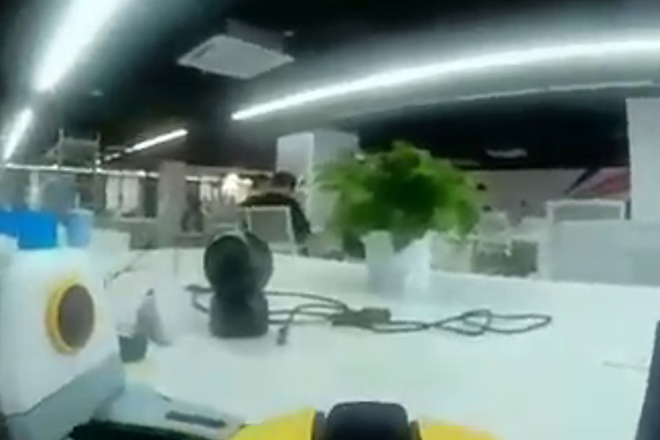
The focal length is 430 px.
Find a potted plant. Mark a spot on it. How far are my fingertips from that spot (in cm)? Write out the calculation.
Where the fingertips would meet: at (420, 387), depth ≈ 12.8 cm
Potted plant: at (399, 197), depth ≈ 83.8 cm
Ahead = object depth - fingertip depth = 83.8 - 12.8 = 71.0 cm
Right of the fingertips ≈ 1.6 cm
Down from the fingertips ≈ -8.3 cm
Total distance = √(ahead² + right² + down²) = √(71.0² + 1.6² + (-8.3)²) = 71.5 cm
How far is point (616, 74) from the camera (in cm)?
355.3
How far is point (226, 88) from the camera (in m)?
4.34
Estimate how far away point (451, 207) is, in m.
0.85
